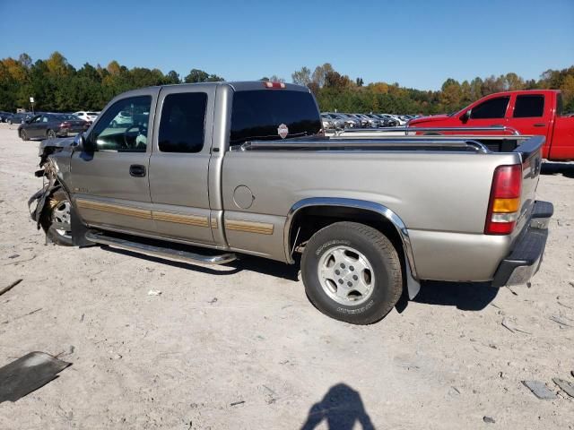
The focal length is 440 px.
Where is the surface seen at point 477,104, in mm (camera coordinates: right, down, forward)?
(4587, -2666, 10500)

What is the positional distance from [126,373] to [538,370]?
109 inches

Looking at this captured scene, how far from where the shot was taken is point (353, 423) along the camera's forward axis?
247 centimetres

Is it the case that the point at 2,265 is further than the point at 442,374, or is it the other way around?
the point at 2,265

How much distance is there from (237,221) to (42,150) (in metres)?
3.58

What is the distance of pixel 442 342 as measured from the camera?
3.29 meters

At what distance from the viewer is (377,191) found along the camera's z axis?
3152 mm

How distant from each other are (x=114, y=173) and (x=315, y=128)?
7.47 feet

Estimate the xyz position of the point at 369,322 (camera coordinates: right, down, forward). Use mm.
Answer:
(655, 863, 3484)

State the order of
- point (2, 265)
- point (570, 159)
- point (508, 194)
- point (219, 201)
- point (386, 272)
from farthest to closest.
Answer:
point (570, 159)
point (2, 265)
point (219, 201)
point (386, 272)
point (508, 194)

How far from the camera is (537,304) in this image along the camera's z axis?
12.6 ft

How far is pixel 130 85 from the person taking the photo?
259 feet

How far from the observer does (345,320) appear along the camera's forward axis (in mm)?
3572

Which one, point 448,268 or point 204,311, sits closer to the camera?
point 448,268

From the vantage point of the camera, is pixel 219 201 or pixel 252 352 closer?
pixel 252 352

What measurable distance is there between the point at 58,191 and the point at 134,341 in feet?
10.2

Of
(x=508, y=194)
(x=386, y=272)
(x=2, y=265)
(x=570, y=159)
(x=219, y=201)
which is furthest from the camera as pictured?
(x=570, y=159)

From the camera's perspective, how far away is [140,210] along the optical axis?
14.8ft

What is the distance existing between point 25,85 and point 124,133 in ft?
230

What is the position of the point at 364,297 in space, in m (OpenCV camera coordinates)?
(0.62, 0.66, 3.47)

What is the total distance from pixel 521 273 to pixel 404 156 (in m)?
1.10

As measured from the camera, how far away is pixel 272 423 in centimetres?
249

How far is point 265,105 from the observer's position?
435cm
